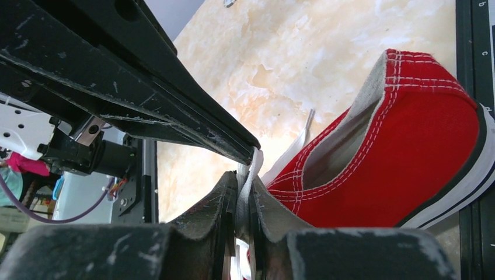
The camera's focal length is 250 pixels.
If the red canvas shoe were dragged vertically to the bottom of the photo, would the bottom-left quarter contain it?
[A] yes [B] no
B
A rangefinder aimed at the red canvas shoe accidentally measured the white shoelace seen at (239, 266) instead. Is the resulting reading for the red canvas shoe too low or too high?
[A] too high [B] too low
A
If you packed items into a bag while scanning the picture left to right, would the red canvas shoe go in after the white shoelace?
[A] no [B] yes
B
Reading the photo as a north-up map, which of the red canvas shoe or the white shoelace would you reach first when walking in from its southern edge?
[A] the white shoelace [B] the red canvas shoe
A
Does the red canvas shoe fail to be farther from the lens than the white shoelace?
[A] no [B] yes
B
